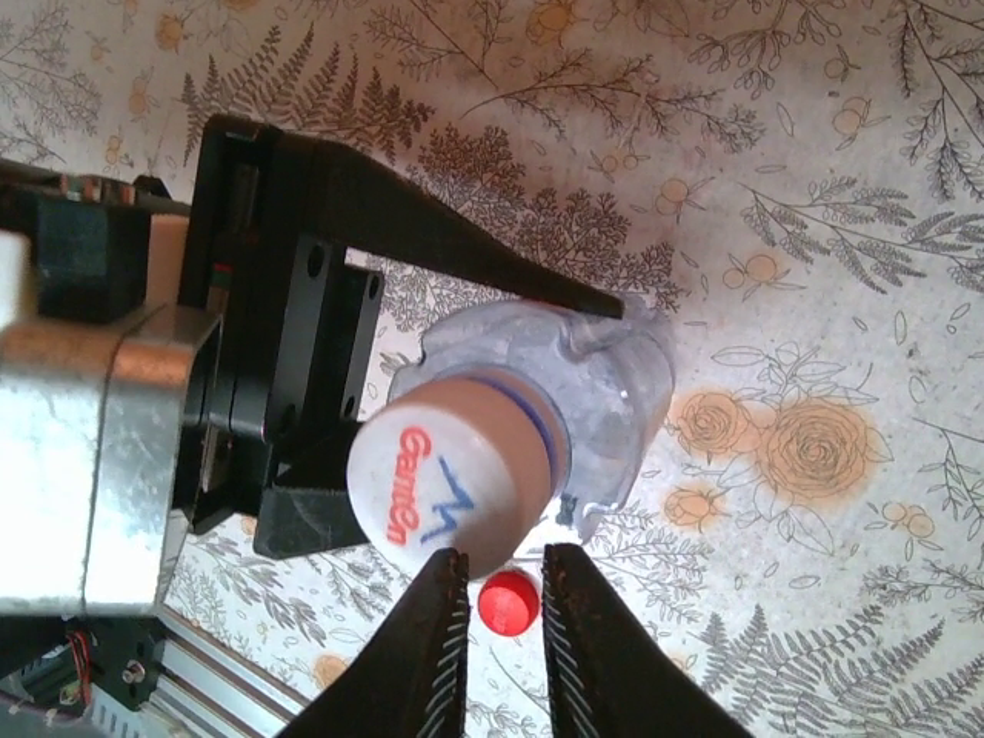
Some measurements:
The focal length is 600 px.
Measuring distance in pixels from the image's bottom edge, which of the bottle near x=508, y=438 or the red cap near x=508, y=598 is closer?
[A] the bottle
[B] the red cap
[B] the red cap
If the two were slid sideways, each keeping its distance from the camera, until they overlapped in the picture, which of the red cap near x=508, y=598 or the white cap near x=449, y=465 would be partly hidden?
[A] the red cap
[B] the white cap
[A] the red cap
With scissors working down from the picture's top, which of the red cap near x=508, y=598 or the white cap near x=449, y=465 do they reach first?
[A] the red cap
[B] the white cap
[B] the white cap
